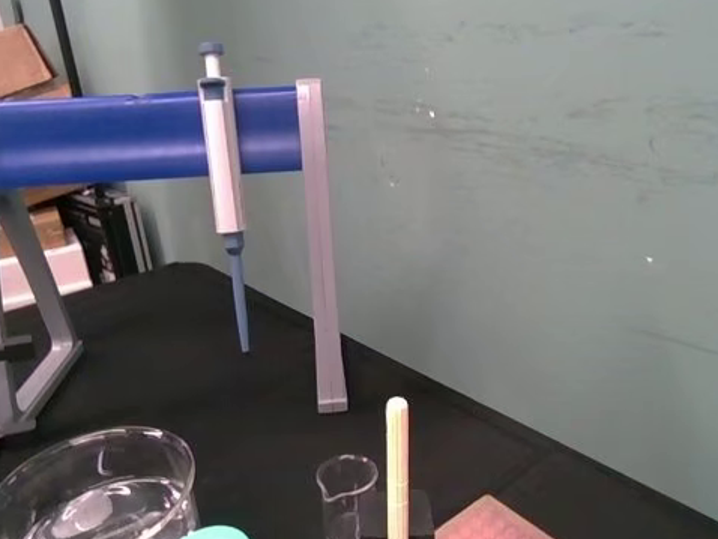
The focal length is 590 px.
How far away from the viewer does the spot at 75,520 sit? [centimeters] Roughly 28.8 cm.
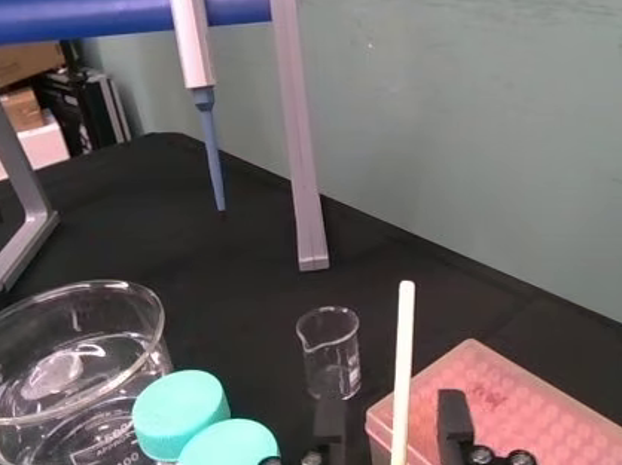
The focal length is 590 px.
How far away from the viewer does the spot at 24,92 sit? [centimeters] Roughly 169.0 cm.
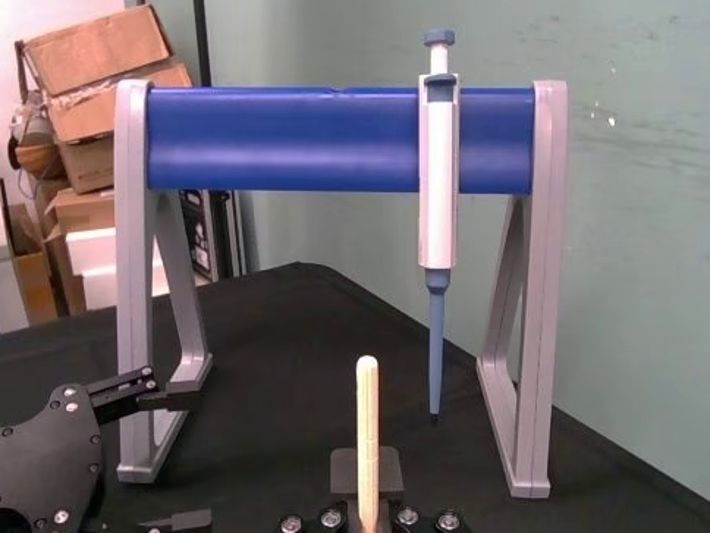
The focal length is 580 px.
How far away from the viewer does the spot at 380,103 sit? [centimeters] Roughly 37.5 cm.
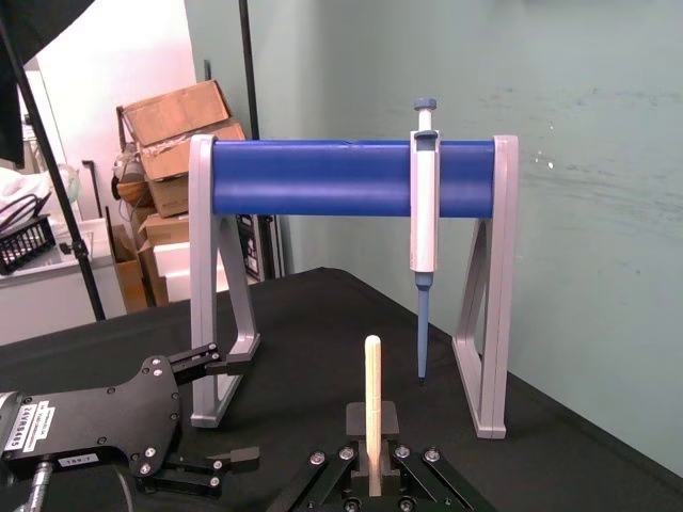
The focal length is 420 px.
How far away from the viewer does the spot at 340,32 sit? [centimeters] Roughly 107.8 cm.
